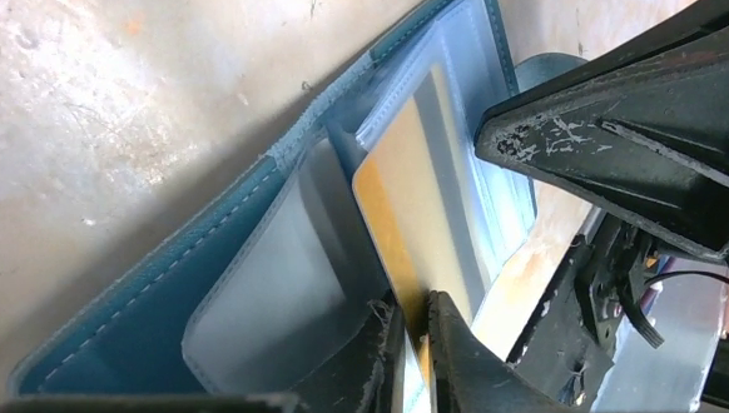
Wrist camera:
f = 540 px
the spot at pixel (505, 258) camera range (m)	0.194
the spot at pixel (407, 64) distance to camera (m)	0.137
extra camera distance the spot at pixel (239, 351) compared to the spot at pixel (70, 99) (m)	0.022
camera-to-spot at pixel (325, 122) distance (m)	0.126
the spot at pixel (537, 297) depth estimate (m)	0.244
